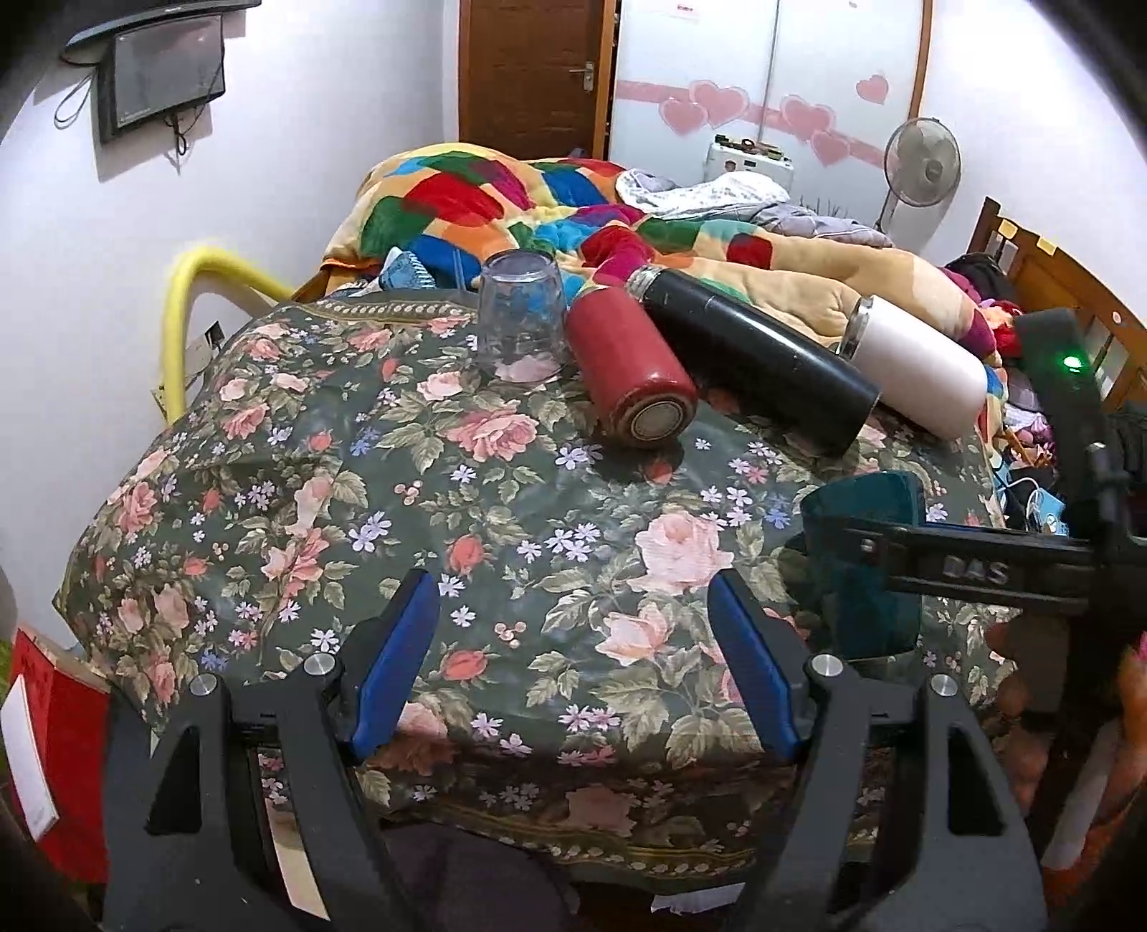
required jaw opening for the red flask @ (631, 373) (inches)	2.3
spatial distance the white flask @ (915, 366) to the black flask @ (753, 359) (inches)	6.0
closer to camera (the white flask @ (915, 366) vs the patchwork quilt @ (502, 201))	white flask
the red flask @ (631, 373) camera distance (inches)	9.7
